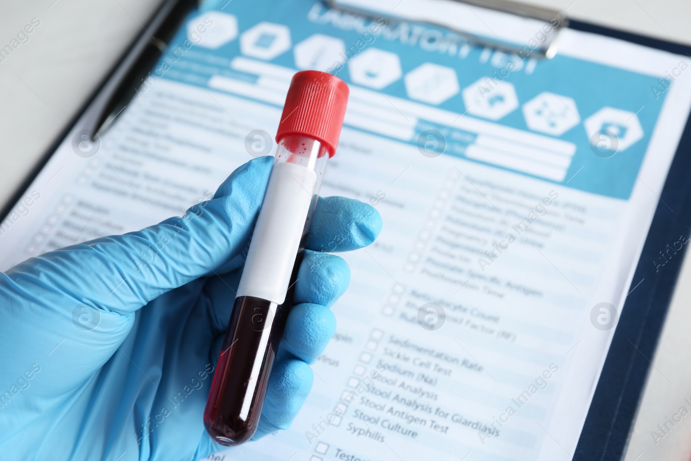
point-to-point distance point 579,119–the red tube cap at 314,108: 102 mm
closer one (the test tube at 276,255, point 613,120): the test tube at 276,255
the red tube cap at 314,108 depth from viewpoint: 155 mm
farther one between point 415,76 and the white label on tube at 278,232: point 415,76
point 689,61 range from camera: 209 mm
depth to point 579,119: 205 mm
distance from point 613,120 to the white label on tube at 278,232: 126 mm
